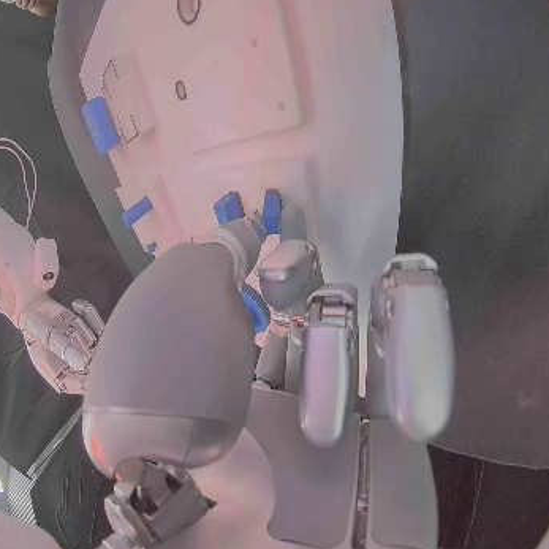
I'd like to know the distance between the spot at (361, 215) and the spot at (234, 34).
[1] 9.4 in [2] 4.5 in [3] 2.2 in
2
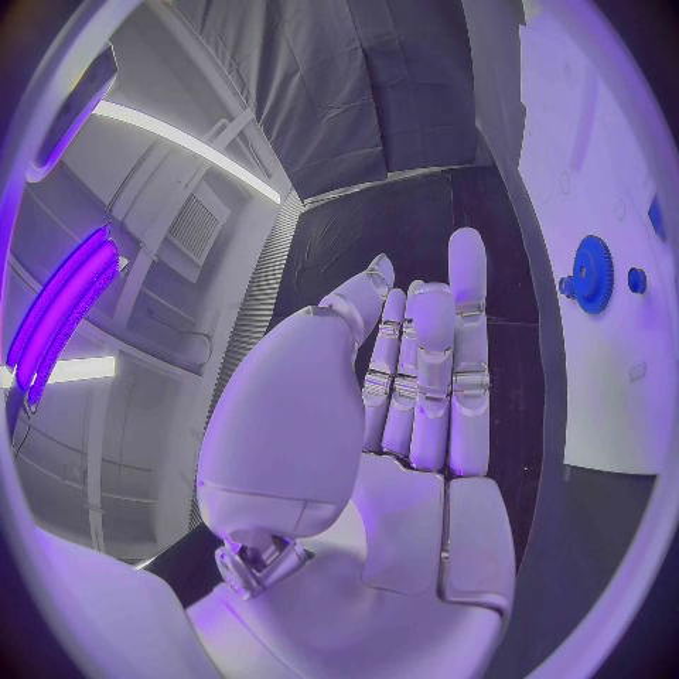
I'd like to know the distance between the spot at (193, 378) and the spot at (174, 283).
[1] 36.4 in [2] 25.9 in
2
